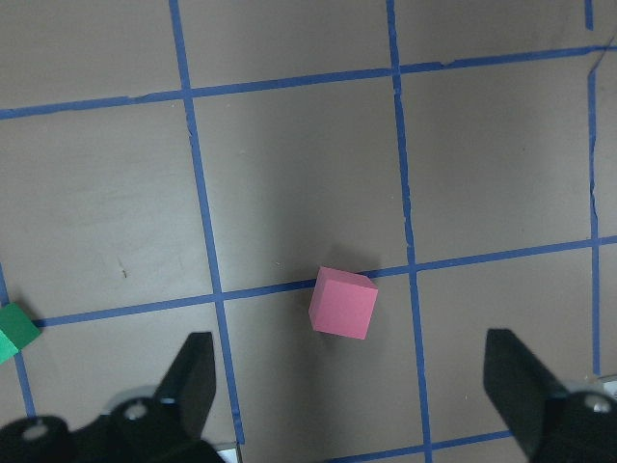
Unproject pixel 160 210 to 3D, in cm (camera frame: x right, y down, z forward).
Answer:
(-17.5, -2.2, 51.1)

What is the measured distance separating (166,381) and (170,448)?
0.112ft

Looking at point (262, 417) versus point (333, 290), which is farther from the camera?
point (262, 417)

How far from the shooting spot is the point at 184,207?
1.683 ft

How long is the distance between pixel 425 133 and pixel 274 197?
0.193 meters

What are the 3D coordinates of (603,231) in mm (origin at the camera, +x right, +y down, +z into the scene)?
(367, 2, 574)

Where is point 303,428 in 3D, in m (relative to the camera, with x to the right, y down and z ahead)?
(-0.015, 0.251, 0.568)

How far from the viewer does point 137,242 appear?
0.513 m

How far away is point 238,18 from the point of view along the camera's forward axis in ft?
1.608

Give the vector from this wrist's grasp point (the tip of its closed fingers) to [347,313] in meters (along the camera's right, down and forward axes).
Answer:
(0.023, 0.051, 0.330)

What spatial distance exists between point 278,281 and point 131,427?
0.444 m

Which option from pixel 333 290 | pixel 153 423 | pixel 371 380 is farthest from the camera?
pixel 371 380

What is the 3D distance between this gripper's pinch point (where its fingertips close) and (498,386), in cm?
5.1

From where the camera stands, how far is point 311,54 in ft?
1.652

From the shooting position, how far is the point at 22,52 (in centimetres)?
47.2

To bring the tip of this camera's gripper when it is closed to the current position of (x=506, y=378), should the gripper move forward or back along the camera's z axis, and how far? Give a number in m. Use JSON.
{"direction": "back", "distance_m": 0.031}

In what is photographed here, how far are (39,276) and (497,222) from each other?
1.779ft

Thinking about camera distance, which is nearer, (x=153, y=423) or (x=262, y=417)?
(x=153, y=423)

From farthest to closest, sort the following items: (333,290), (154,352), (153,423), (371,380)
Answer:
(371,380), (154,352), (333,290), (153,423)

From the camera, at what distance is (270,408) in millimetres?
559

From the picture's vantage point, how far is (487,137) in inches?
21.22

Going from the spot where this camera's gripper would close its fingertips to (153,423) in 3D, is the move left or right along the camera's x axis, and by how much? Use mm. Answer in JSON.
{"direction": "left", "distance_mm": 45}

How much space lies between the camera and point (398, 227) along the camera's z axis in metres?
0.543

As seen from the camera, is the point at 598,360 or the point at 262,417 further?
the point at 598,360

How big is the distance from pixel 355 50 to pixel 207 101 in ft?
0.574

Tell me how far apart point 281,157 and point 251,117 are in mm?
56

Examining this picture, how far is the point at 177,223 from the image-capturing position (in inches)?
20.26
